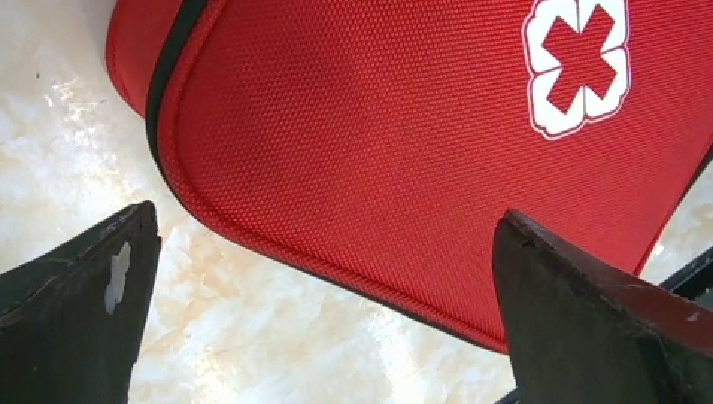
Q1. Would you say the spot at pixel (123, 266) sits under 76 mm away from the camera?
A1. no

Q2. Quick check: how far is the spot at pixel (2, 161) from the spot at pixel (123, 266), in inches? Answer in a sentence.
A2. The Euclidean distance from the spot at pixel (2, 161) to the spot at pixel (123, 266) measures 6.2 in.

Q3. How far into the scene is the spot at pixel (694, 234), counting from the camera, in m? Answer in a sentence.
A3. Along the camera's viewing axis, the spot at pixel (694, 234) is 0.529 m out.

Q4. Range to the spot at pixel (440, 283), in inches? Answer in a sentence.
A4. The distance between the lens and the spot at pixel (440, 283) is 9.4 in.

